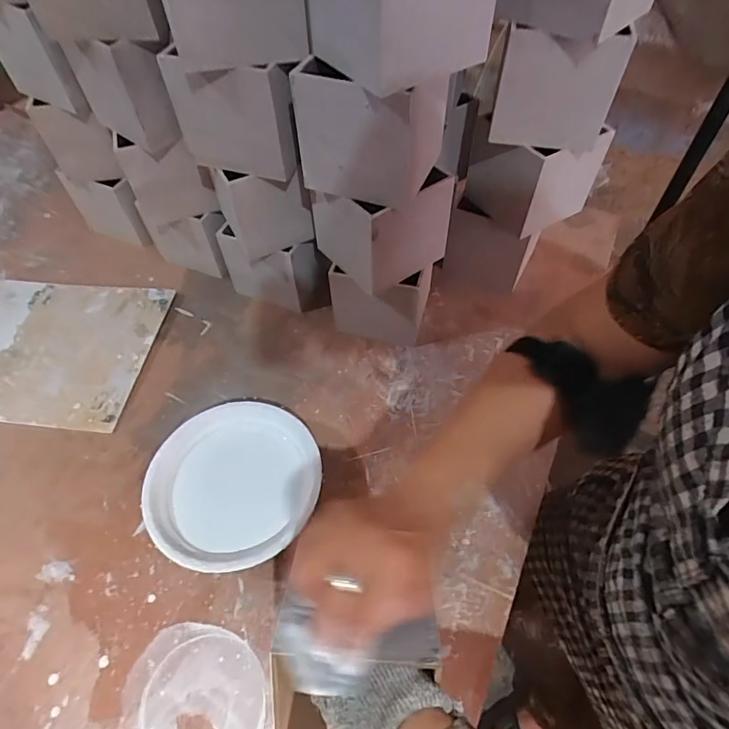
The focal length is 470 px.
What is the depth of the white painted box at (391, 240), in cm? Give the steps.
Edges: (312, 212), (451, 212)
True span ≈ 15.6 cm
Apparent span = 451 - 312 = 139 px
Depth = focal length · true span / apparent span = 470 · 15.6 / 139 = 52.7 cm
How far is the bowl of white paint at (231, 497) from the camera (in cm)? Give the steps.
Edges: (141, 488), (320, 488)
True span ≈ 18.6 cm
Apparent span = 320 - 141 = 179 px
Depth = focal length · true span / apparent span = 470 · 18.6 / 179 = 48.8 cm
